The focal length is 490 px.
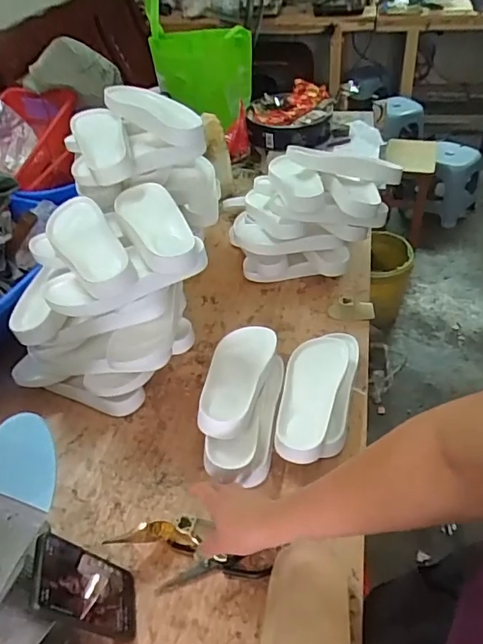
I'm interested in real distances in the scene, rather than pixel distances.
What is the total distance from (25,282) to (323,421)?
0.541 metres

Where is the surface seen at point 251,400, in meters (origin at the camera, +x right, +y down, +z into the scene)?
(0.014, 0.114, 0.719)

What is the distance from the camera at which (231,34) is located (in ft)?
4.363

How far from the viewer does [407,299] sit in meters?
2.073

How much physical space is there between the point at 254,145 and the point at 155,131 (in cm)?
61.2

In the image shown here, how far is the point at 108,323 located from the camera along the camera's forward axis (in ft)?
2.531

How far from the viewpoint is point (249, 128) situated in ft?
4.707

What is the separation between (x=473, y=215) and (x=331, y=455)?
2.140 meters

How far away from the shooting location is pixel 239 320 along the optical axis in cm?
100.1

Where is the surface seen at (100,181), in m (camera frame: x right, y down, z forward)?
(-0.251, -0.250, 0.883)

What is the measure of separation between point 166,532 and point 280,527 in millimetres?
219

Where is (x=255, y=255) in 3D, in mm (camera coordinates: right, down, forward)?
(29, -135, 1004)

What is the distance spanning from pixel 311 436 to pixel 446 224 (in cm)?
206.7

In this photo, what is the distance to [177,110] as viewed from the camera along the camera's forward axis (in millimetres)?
909

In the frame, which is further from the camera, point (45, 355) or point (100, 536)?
point (45, 355)

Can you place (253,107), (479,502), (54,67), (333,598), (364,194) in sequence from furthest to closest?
(253,107) → (54,67) → (364,194) → (333,598) → (479,502)

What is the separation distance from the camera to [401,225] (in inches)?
94.96

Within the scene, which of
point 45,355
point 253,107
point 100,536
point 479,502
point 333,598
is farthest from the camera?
point 253,107

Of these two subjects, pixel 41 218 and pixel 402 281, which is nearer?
pixel 41 218

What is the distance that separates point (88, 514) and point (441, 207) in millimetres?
2254

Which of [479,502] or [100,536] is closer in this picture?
[479,502]

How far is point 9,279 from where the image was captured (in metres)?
0.895

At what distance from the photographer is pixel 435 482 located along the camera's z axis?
0.397m
